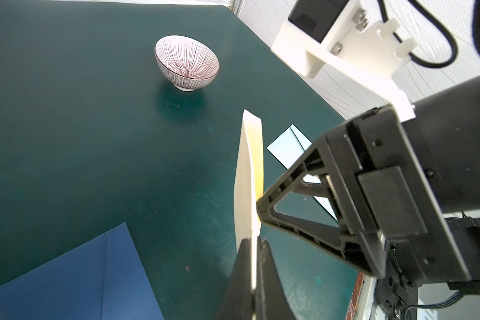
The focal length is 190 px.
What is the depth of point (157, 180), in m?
0.265
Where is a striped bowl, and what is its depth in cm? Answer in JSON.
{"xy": [187, 62], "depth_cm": 38.9}
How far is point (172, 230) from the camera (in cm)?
24.1
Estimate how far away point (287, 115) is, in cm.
46.7
